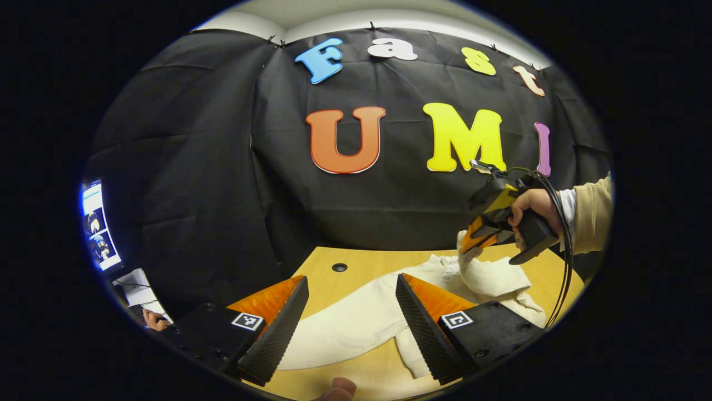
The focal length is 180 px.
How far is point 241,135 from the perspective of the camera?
61.2 cm

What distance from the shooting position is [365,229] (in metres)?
0.68

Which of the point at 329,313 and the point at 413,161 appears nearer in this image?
the point at 329,313

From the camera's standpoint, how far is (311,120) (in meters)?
0.65

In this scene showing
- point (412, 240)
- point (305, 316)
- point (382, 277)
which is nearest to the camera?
point (305, 316)

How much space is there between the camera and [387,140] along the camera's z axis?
60.4 centimetres

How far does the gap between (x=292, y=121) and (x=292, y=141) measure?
0.347 ft

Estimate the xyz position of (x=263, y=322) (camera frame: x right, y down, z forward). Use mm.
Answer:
(-47, 69, 63)

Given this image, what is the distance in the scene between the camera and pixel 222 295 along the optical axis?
55.5cm

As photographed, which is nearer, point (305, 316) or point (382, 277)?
point (305, 316)

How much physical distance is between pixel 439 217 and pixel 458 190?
0.13 m

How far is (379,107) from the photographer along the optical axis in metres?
0.59

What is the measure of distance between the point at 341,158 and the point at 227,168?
0.48 meters

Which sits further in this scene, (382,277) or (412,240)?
(412,240)

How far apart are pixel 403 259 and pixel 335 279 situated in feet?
0.84

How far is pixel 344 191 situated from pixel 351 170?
97 millimetres

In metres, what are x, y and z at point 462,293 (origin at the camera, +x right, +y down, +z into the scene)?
(0.291, 0.271, 0.357)

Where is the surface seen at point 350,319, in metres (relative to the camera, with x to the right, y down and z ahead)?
(-0.010, 0.296, 0.323)

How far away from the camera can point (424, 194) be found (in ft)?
1.98

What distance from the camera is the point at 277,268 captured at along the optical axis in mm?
807

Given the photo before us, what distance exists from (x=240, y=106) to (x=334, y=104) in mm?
437

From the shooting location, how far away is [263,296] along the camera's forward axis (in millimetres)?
94

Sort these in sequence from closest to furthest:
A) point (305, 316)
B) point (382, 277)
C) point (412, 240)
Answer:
point (305, 316), point (382, 277), point (412, 240)
